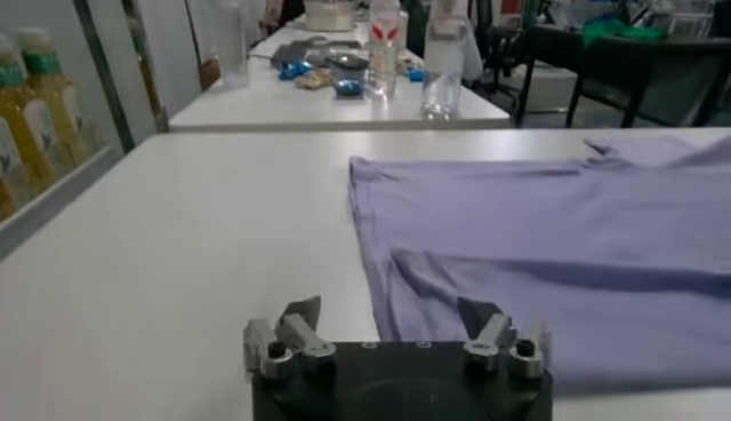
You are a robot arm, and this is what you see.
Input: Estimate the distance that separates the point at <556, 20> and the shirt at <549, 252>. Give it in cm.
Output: 631.9cm
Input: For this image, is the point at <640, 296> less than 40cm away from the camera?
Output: yes
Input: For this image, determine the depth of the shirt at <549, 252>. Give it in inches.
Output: 12.6in
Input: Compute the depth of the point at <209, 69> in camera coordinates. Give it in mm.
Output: 2718mm
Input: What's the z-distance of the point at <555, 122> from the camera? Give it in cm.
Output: 321.9cm
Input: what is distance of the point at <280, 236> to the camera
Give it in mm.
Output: 337mm
